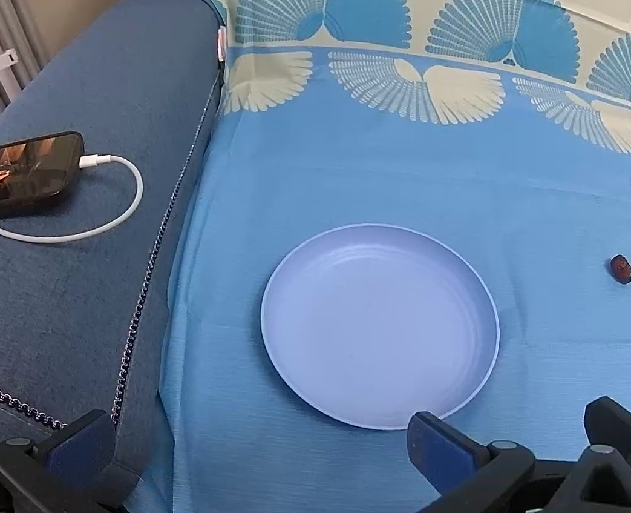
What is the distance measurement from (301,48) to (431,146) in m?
0.260

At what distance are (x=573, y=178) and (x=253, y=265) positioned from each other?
0.430 metres

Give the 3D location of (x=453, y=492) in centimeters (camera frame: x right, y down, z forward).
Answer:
(2.7, 4.3, 7.4)

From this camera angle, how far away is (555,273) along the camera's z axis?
42.3 centimetres

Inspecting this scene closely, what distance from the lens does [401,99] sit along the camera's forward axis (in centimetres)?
61.6

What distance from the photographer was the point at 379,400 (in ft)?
1.101

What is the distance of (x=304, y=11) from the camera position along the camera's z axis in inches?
23.90

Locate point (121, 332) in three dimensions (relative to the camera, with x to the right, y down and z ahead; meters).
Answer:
(-0.143, 0.054, 0.308)

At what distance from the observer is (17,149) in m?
0.284

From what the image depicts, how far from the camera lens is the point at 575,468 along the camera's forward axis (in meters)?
0.077

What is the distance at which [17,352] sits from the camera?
21.5cm

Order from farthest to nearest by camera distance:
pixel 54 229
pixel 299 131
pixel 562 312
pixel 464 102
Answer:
pixel 464 102
pixel 299 131
pixel 562 312
pixel 54 229

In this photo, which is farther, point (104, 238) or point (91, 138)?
point (91, 138)

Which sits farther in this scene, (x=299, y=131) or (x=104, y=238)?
(x=299, y=131)

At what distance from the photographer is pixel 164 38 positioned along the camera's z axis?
1.593 ft

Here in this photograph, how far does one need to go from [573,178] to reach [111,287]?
553 millimetres

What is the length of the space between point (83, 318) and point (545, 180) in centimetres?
53.3

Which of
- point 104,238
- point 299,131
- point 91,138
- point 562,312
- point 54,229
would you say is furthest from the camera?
point 299,131

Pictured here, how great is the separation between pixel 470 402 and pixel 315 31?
1.832ft

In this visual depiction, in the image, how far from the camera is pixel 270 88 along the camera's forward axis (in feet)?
2.089

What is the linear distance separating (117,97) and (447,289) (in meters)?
0.357

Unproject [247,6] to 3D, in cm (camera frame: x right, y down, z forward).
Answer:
(-9.0, -37.7, 59.5)

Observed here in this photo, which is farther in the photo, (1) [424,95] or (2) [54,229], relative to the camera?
(1) [424,95]
